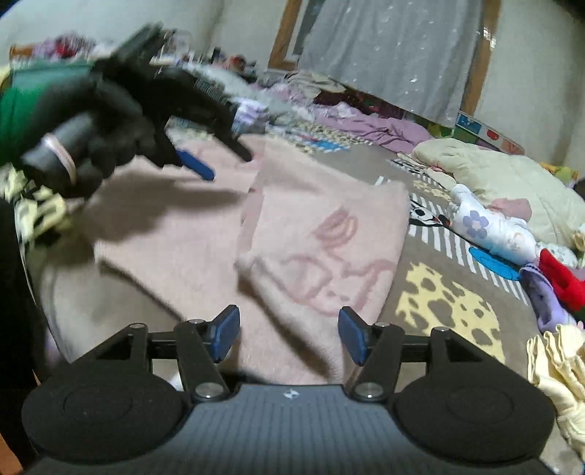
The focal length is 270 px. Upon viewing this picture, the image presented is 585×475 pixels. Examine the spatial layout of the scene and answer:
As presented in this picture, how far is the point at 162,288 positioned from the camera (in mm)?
191

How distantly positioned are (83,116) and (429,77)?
182.0 centimetres

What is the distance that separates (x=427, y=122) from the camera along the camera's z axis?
57.70 inches

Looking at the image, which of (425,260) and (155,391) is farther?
(425,260)

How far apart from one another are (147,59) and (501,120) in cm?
193.4

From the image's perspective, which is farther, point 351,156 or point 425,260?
point 351,156

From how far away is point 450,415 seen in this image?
0.042 metres

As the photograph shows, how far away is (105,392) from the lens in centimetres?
4.5

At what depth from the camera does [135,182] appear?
0.984ft

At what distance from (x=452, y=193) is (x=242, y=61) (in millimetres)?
2007

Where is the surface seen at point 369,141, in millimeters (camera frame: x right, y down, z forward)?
(399, -528, 1252)

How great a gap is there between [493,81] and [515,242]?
157.5 centimetres

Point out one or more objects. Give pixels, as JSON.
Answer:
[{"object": "cream ruffled garment", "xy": [555, 369]}, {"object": "pink sweater", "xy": [322, 238]}]

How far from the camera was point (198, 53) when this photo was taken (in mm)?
1742

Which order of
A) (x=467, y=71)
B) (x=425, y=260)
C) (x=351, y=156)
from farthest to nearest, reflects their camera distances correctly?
(x=467, y=71) > (x=351, y=156) > (x=425, y=260)

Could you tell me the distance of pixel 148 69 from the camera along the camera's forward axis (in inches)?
6.41

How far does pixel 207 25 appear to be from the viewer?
5.792ft

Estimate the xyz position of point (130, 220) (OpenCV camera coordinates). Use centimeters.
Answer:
(-16.3, -2.7, 24.5)
